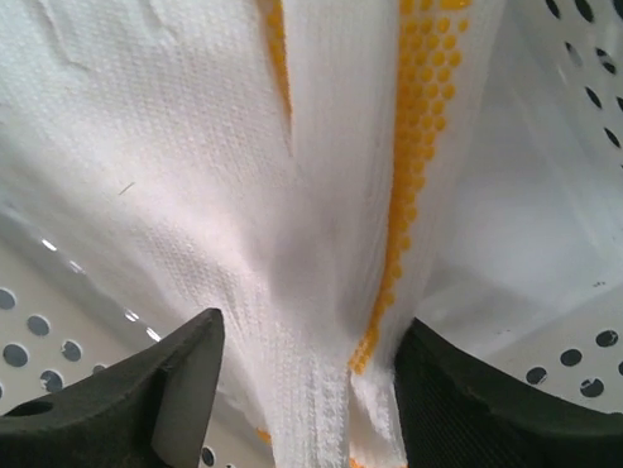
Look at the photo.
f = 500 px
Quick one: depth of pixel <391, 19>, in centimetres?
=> It's about 11cm away.
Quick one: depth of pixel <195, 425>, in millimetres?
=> Maybe 113mm.
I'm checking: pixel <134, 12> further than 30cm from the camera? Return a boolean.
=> False
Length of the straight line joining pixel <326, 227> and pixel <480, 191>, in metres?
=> Straight line: 0.08m.
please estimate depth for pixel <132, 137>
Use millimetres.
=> Depth: 149mm.
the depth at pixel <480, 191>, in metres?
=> I'd say 0.18m.
